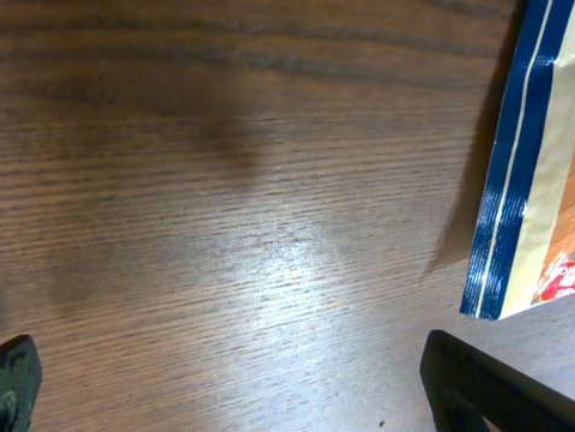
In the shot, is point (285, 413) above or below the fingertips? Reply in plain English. In the shot, point (285, 413) is below the fingertips.
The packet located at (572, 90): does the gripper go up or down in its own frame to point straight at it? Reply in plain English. To aim directly at the packet located at (572, 90), the end effector must shift, in its own frame, up.
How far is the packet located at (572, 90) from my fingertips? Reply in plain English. The straight-line distance between the gripper tips and the packet located at (572, 90) is 0.150 m.
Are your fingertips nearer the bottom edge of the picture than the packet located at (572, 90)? Yes.
